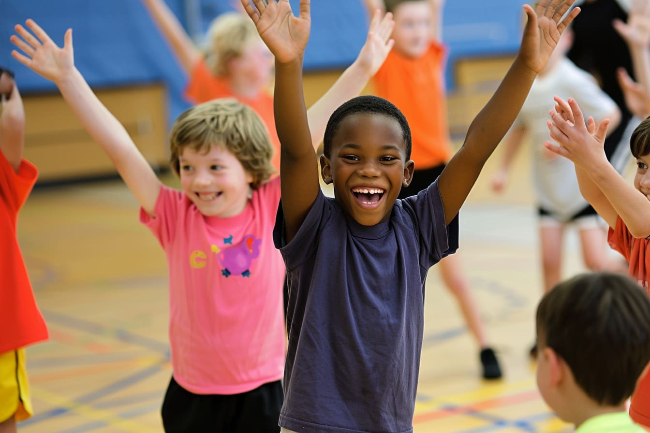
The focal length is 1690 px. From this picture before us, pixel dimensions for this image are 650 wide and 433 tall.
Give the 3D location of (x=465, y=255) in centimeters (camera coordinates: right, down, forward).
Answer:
(116, 32, 1393)

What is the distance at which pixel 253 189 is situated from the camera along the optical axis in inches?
209

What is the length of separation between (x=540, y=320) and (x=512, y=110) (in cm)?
104

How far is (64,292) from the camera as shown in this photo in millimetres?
12367

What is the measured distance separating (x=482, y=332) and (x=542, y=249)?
0.58 metres

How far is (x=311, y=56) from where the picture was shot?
85.6 ft

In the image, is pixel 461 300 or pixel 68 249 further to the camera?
pixel 68 249

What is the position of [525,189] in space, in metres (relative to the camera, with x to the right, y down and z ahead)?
(2.48, -0.34, 20.95)

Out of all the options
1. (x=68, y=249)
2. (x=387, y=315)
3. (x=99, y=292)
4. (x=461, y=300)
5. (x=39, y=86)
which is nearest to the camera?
(x=387, y=315)

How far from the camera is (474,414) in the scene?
23.5 feet

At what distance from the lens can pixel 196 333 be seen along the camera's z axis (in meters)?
4.91

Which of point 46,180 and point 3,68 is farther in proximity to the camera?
point 46,180

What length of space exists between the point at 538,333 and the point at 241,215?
2222mm

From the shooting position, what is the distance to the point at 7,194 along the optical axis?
509 centimetres

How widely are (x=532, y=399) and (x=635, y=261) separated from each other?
330cm

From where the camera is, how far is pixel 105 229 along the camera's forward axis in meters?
17.7

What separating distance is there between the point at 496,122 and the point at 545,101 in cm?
478

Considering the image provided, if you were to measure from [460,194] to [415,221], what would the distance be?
0.12 m

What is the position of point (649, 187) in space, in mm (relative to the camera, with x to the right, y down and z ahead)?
(790, -70, 4117)

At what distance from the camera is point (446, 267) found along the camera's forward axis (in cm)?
839

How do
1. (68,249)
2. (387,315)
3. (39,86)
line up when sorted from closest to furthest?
1. (387,315)
2. (68,249)
3. (39,86)

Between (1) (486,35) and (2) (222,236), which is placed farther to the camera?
(1) (486,35)

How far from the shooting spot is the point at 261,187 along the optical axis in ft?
17.3
